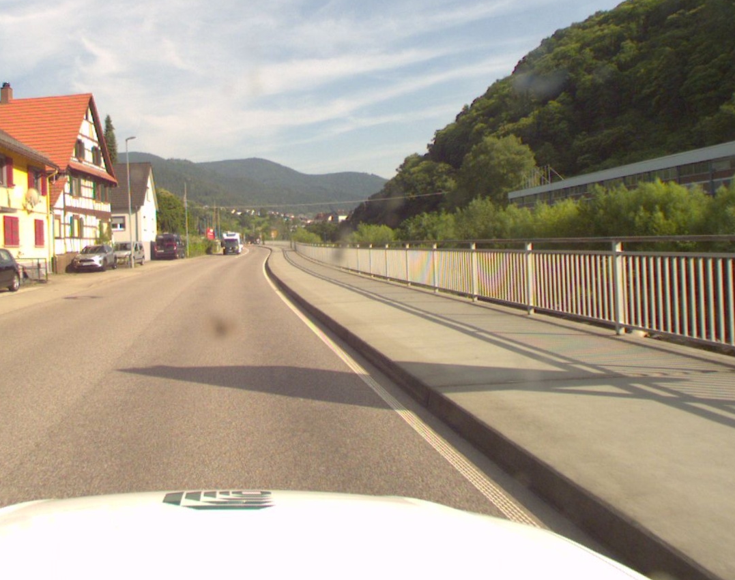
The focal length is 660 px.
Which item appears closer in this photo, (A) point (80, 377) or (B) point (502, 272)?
(A) point (80, 377)

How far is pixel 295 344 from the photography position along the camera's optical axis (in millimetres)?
10165

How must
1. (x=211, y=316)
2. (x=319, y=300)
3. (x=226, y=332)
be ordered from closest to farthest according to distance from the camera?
1. (x=226, y=332)
2. (x=211, y=316)
3. (x=319, y=300)

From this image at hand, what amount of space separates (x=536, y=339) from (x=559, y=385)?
2.66m

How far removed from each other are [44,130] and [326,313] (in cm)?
3232

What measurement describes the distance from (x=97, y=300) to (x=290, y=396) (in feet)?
44.2

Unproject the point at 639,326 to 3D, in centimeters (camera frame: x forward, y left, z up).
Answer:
(879, -301, -39)

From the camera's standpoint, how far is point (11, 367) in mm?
7835

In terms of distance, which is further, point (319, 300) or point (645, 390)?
point (319, 300)

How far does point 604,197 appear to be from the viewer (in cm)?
6858

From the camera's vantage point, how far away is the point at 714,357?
7.68 metres

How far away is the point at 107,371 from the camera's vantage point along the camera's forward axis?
769cm

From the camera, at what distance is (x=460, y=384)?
21.6 ft

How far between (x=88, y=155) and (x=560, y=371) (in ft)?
127

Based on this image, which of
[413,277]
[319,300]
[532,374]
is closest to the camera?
[532,374]

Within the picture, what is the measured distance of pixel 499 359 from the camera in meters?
7.80

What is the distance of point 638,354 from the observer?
794 cm

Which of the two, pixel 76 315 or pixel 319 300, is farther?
pixel 319 300

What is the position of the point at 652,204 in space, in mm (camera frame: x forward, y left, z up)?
(62775, -22798, 7343)

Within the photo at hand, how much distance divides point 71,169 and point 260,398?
33.6 metres

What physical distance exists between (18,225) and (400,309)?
21054 millimetres

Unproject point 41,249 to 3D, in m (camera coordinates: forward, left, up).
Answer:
(29.59, 15.89, 1.82)

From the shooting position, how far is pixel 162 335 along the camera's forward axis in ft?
35.8
